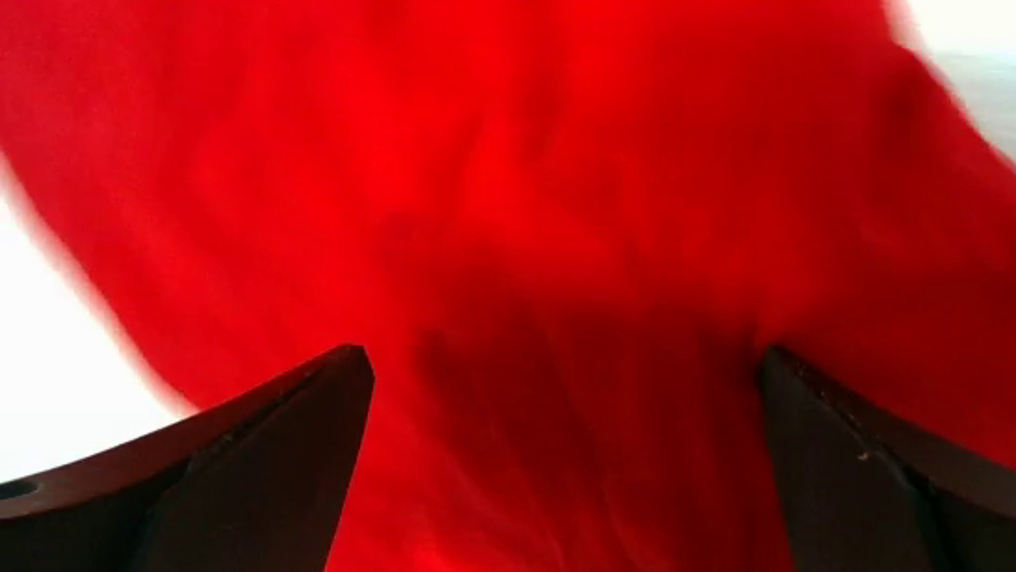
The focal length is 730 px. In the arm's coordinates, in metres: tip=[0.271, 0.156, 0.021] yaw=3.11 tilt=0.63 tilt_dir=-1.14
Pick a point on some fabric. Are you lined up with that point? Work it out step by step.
Fabric: at (550, 114)
Spot straight below the gripper: (574, 350)
Gap right in the image ≈ -0.005 m
Gap up in the image ≈ 0.050 m
Image right, in the arm's axes = (cos(yaw), sin(yaw)) = (cos(3.11), sin(3.11)) = (-1.000, 0.032)
Image up, in the arm's axes = (-sin(yaw), cos(yaw)) = (-0.032, -1.000)
Move = gap right · image right + gap up · image up = -0.005 · (-1.000, 0.032) + 0.050 · (-0.032, -1.000) = (0.003, -0.050) m
Target = tip + move = (0.271, 0.156) + (0.003, -0.050) = (0.274, 0.106) m
Distance to move = √(0.003² + (-0.050)²) = 0.050 m
Lined up (within 0.02 m)? 0.050 ≥ 0.02, so no
